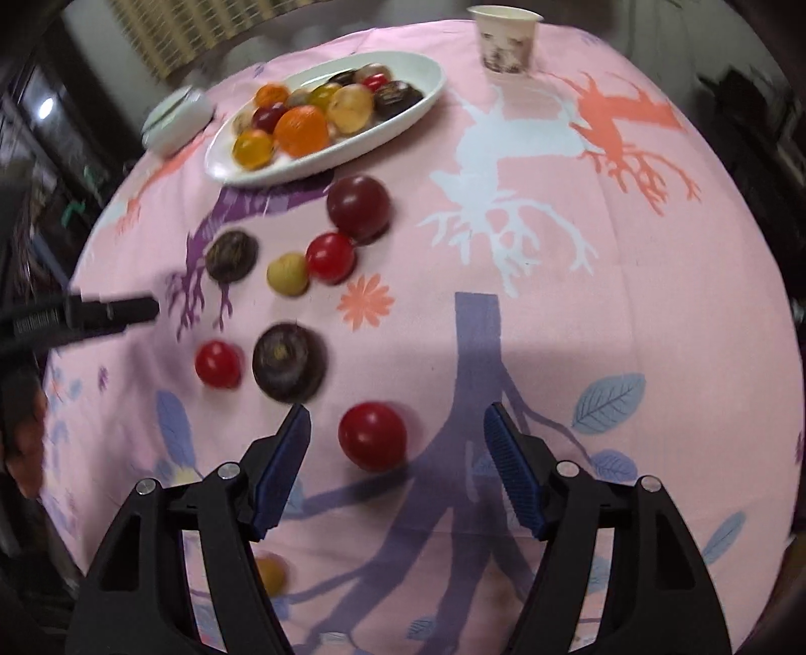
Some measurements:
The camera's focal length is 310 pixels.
Which is closer: the white plate near (421,71), the red cherry tomato near (371,428)? Answer: The red cherry tomato
What's the red cherry tomato near (371,428)'s width (mm)? Answer: 30 mm
The white plate near (421,71) is how far from the dark tomato near (216,360) (mm)? Answer: 328 mm
